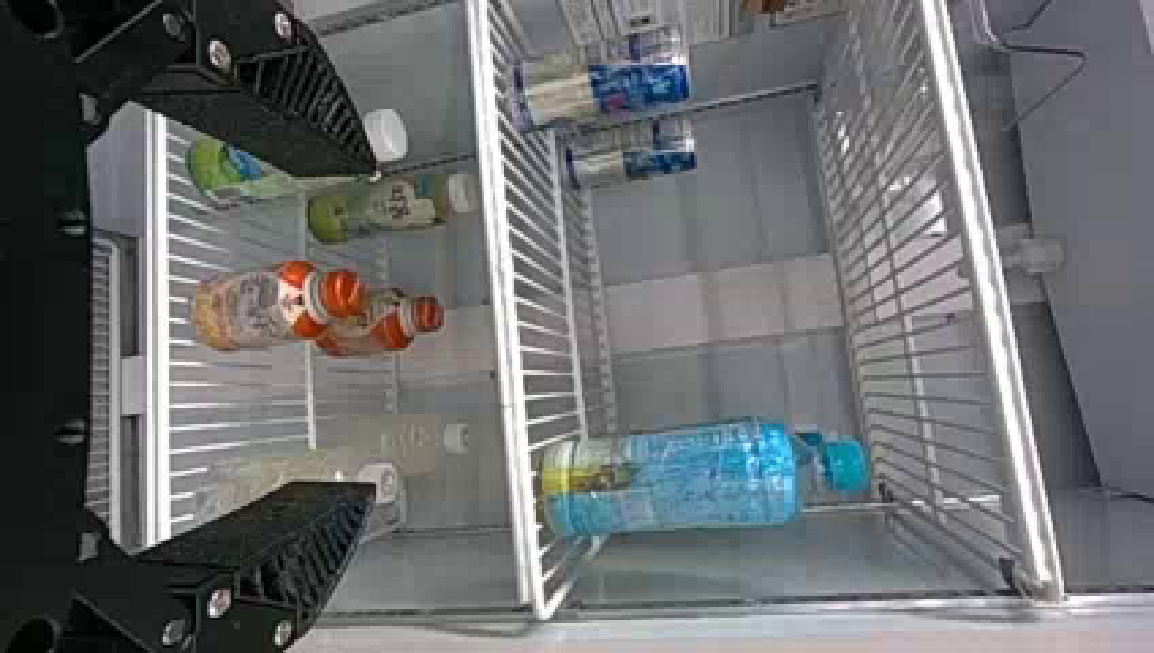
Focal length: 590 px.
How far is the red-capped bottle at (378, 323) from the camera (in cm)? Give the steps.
Real span ≈ 5.8 cm
Endpoints: (374, 295), (383, 352)
Span in the image = √((383 - 374)² + (352 - 295)²) = 58 px
Distance from the camera = focal length · real span / span in the image = 590 · 5.8 / 58 = 59.0 cm
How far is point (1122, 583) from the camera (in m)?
0.330
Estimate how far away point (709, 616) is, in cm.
35.1
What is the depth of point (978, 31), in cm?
37.3
